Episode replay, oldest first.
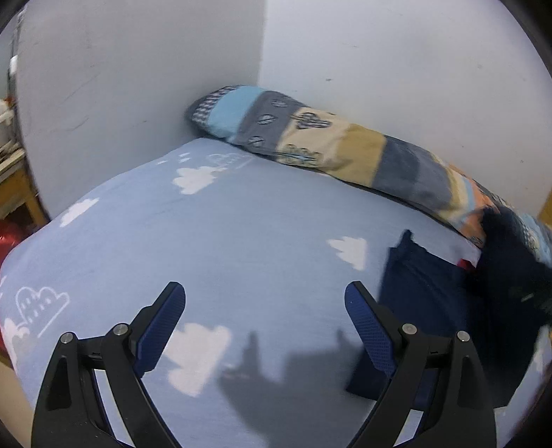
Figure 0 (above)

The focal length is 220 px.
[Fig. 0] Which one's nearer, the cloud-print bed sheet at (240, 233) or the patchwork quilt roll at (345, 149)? the cloud-print bed sheet
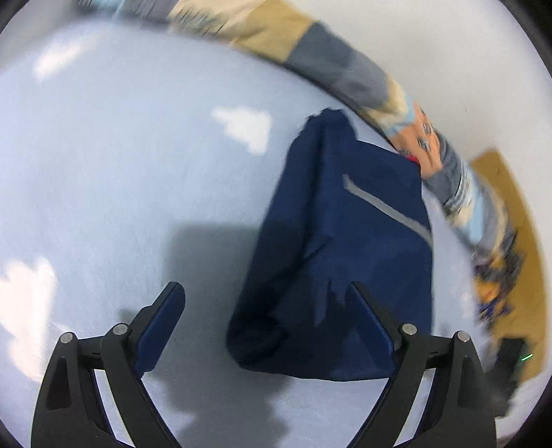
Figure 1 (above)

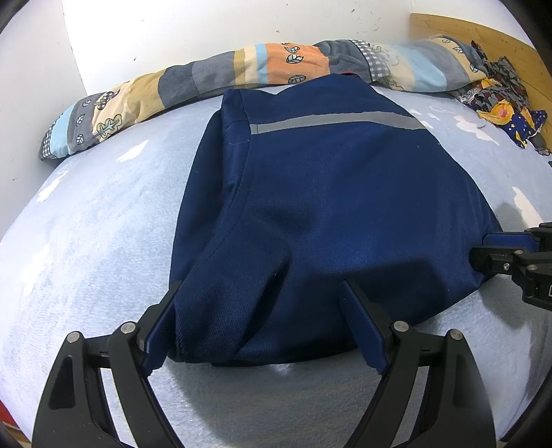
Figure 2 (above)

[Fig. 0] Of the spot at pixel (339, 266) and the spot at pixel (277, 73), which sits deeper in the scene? the spot at pixel (277, 73)
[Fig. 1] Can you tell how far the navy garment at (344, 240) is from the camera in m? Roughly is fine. 0.19 m
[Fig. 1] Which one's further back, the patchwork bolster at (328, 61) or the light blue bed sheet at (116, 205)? the patchwork bolster
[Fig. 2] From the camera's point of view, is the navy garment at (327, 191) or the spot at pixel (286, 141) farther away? the spot at pixel (286, 141)
